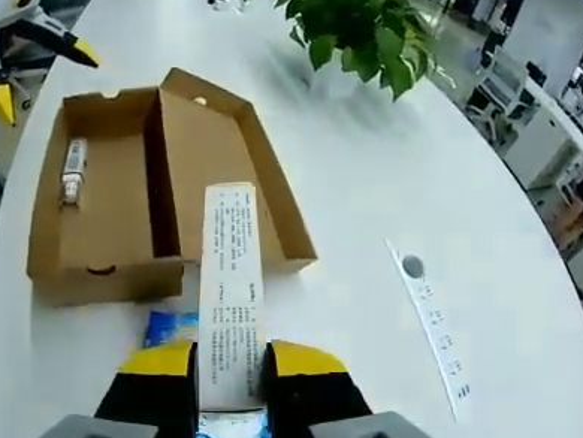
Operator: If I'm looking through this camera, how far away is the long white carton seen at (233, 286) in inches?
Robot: Maybe 5.1 inches.
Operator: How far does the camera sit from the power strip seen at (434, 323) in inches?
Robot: Roughly 16.0 inches.
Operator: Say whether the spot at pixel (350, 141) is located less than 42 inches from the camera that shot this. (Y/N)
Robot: Y
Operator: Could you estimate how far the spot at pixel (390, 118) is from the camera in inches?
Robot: Roughly 27.9 inches from the viewpoint.
